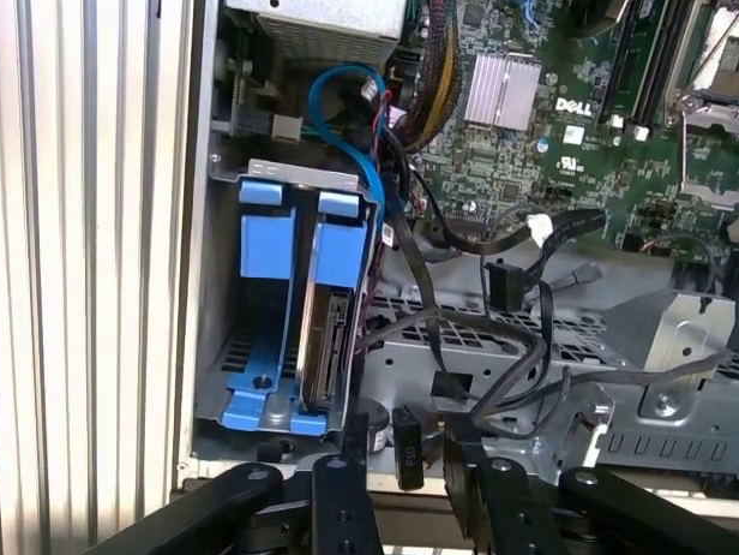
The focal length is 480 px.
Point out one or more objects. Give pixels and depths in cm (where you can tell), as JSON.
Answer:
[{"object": "disk", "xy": [323, 348], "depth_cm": 21.9}, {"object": "black wire connector", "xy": [406, 436]}]

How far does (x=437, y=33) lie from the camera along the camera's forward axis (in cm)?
23.1

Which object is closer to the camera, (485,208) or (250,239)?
(250,239)

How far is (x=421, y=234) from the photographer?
13.53 inches

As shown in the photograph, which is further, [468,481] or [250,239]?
[250,239]

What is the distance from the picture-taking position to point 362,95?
24.4 centimetres

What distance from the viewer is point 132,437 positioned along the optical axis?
0.699ft

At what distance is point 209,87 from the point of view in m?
0.17

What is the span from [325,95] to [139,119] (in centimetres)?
15.7

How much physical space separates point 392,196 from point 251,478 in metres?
0.17

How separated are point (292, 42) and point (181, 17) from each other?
6.27 inches

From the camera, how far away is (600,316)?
0.38m

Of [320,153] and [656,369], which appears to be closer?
[320,153]

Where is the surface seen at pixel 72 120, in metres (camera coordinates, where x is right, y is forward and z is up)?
(-0.204, 0.322, 0.107)

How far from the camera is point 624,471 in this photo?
31.4 centimetres

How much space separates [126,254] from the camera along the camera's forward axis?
0.35 metres

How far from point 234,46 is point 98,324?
0.27 meters

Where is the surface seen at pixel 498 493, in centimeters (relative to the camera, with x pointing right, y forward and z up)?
(2.7, 9.9, -4.5)
